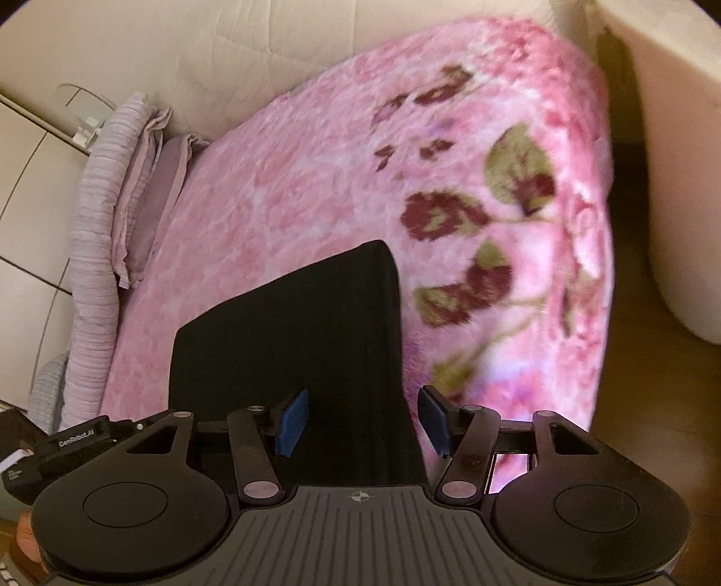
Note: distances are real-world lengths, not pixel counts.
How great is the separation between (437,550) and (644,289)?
27.83 inches

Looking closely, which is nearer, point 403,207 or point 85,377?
point 403,207

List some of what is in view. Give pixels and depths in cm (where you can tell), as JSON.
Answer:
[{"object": "blanket", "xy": [405, 157], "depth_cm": 24.6}, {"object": "dark wooden floor", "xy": [648, 405]}]

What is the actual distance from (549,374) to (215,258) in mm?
427

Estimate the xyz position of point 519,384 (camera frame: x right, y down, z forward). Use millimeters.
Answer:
(84, 39, 162)

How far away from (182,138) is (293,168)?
589mm

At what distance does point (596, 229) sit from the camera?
0.754 feet

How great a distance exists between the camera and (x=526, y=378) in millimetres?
166

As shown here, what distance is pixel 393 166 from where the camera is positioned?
9.93 inches

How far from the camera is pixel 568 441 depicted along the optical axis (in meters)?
0.071

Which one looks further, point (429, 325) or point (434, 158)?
point (434, 158)

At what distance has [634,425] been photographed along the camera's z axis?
428mm

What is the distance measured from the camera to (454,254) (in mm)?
190

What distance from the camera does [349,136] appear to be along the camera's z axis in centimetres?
31.5

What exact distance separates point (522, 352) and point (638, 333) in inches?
21.34

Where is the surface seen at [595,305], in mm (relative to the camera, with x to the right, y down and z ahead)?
(203, -5, 240)

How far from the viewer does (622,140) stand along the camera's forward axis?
49.7 centimetres

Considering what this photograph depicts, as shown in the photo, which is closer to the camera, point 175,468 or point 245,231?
point 175,468
